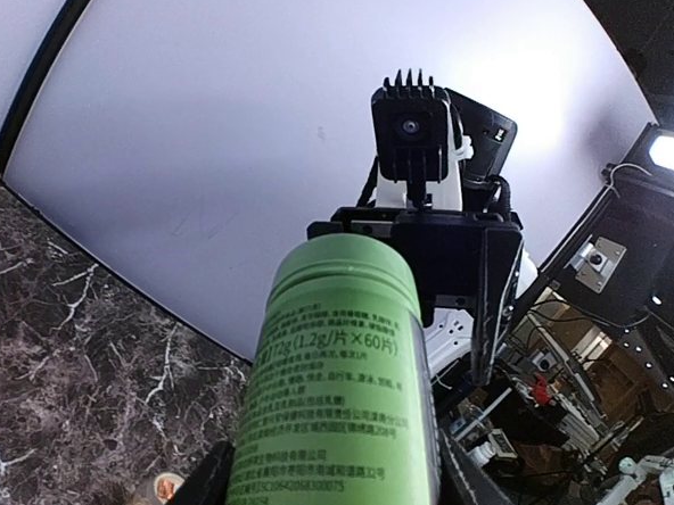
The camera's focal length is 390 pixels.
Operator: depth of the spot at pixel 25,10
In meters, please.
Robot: 0.383 meters
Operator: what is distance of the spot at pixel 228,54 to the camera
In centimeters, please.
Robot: 55.5 centimeters
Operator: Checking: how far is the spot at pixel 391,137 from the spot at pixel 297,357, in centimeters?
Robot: 12.6 centimeters
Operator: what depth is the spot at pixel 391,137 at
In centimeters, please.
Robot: 17.8 centimeters
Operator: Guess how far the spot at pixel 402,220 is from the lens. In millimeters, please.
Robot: 210 millimeters
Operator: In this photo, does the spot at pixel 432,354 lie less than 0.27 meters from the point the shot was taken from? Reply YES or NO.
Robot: NO
